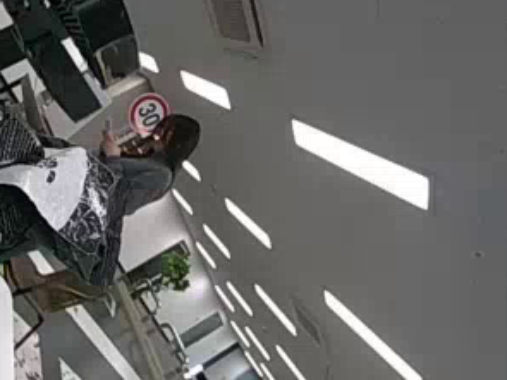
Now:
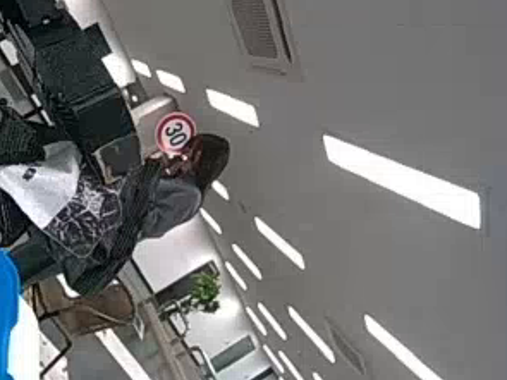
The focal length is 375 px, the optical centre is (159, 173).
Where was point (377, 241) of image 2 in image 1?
[338, 222]
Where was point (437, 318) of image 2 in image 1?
[388, 293]
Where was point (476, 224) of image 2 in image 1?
[425, 205]
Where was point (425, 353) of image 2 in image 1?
[376, 324]
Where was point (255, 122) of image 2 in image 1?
[227, 105]
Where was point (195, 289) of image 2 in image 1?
[165, 269]
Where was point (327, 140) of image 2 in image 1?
[295, 124]
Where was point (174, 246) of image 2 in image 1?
[145, 224]
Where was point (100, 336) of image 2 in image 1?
[71, 312]
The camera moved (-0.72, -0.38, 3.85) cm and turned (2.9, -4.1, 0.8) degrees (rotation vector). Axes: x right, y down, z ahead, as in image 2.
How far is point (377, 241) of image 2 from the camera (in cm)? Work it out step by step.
In image 1: (338, 222)
Lens distortion: small
Corrected for the turn = (338, 222) rotated by (-2.9, 4.1, -0.8) degrees = (375, 241)
Shift in x = 375 - 377 = -2 px, too small to triangulate
Depth ≈ 319.1 cm
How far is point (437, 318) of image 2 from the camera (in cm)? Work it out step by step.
In image 1: (388, 293)
Lens distortion: small
Corrected for the turn = (388, 293) rotated by (-2.9, 4.1, -0.8) degrees = (433, 317)
Shift in x = 433 - 437 = -4 px, too small to triangulate
Depth ≈ 294.0 cm
